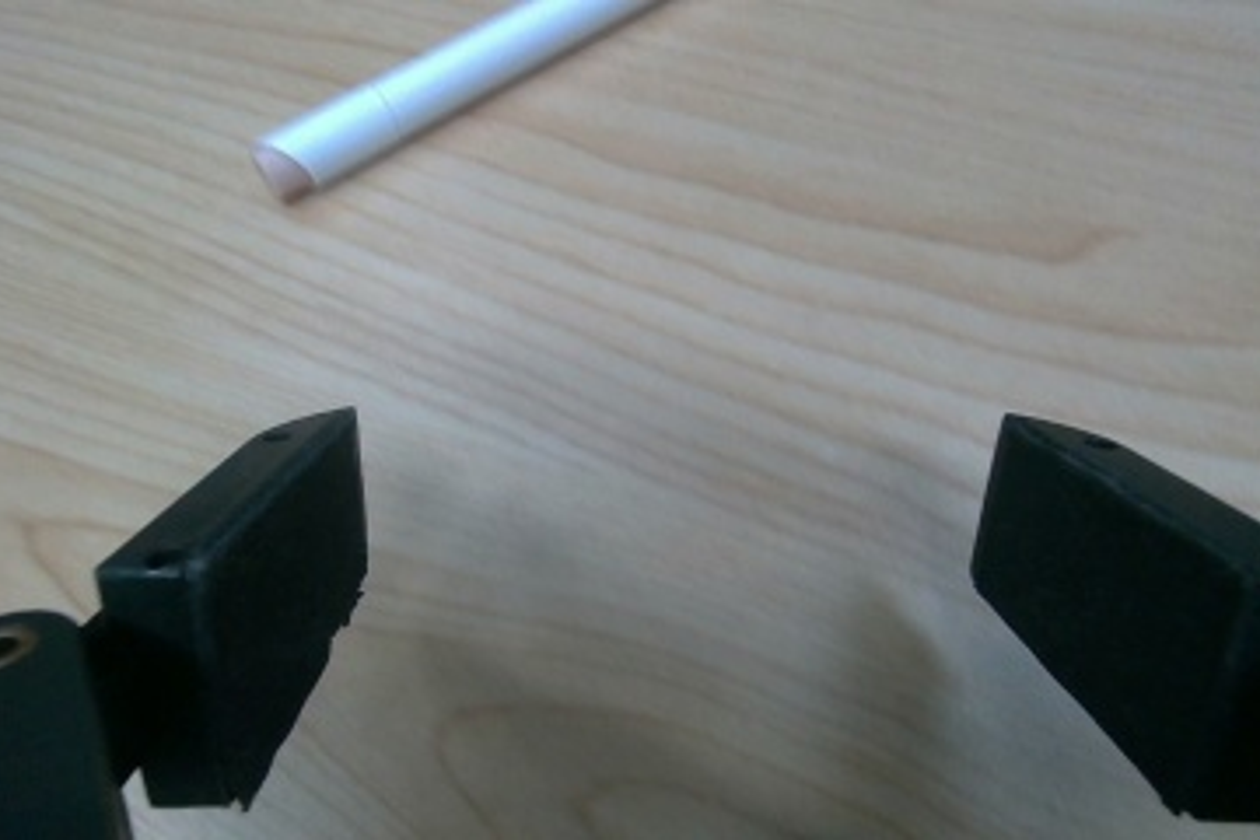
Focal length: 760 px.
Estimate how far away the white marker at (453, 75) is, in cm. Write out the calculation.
Physical size: about 1.2 cm
Edge pixels: (438, 47), (468, 102)
Apparent size = sqrt((468 - 438)^2 + (102 - 47)^2) = 63 px
Distance = focal length * physical size / apparent size = 760 * 1.2 / 63 = 14.5 cm
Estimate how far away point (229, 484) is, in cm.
7.4
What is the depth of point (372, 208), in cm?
15.3
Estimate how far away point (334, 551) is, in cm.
8.5
